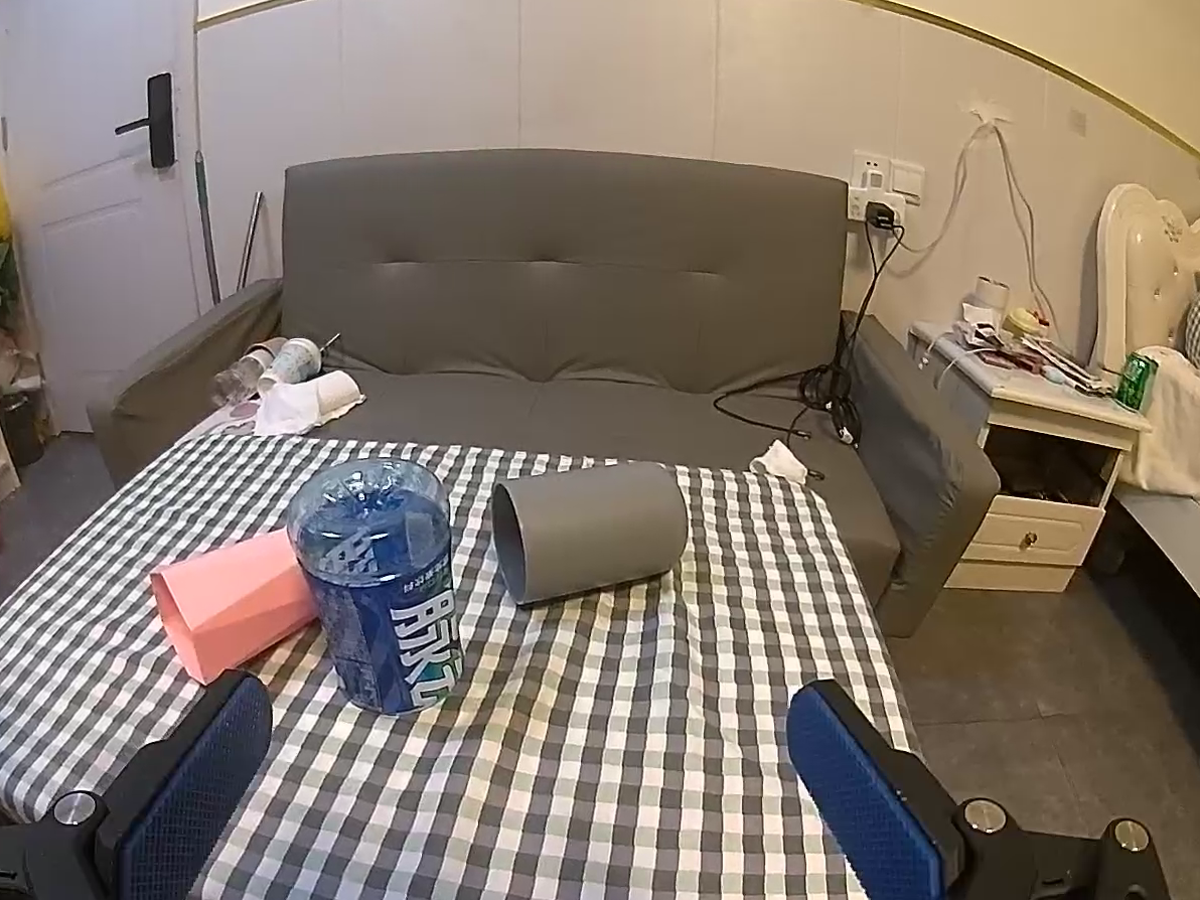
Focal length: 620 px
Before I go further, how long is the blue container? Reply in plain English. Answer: I make the blue container about 12.1 cm.
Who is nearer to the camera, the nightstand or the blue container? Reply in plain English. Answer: That's the blue container.
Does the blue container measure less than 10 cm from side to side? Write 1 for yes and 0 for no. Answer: 1
